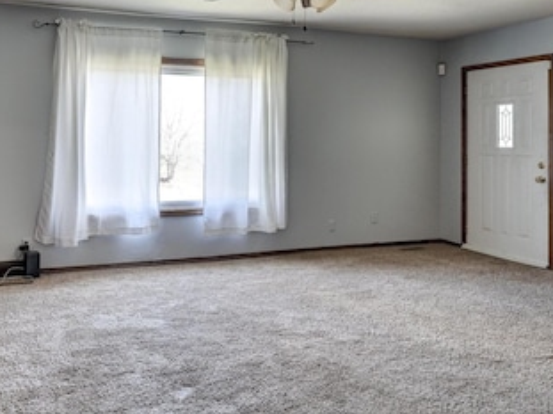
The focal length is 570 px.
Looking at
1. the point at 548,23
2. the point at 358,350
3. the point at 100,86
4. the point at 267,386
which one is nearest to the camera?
the point at 267,386

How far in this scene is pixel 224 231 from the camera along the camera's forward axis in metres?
5.64

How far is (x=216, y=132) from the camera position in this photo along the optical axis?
5467 millimetres

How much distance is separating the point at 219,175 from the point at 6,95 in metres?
2.13

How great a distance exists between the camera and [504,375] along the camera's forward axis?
3274 mm

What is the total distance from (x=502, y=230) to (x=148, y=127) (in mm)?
3851

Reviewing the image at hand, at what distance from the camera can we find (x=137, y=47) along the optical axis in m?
4.98

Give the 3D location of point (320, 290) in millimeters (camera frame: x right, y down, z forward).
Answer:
(323, 655, 4769)

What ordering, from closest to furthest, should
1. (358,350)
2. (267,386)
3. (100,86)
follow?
(267,386) < (358,350) < (100,86)

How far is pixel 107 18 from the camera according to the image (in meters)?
4.95

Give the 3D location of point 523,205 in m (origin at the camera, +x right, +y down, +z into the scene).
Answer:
(2.40, -0.05, 6.17)

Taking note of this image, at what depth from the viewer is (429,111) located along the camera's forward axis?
273 inches

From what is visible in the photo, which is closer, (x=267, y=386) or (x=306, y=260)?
(x=267, y=386)

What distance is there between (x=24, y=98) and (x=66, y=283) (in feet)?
5.45

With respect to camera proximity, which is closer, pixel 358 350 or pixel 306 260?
pixel 358 350

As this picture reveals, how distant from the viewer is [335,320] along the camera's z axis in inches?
158

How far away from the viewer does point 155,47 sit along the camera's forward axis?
16.6 ft

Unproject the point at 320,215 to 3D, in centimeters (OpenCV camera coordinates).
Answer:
(44, 8, 633)

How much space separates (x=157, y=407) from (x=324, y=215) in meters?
3.97

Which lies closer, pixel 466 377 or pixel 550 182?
pixel 466 377

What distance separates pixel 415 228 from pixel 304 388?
172 inches

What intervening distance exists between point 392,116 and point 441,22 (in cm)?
125

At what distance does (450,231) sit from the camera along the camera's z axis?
7069mm
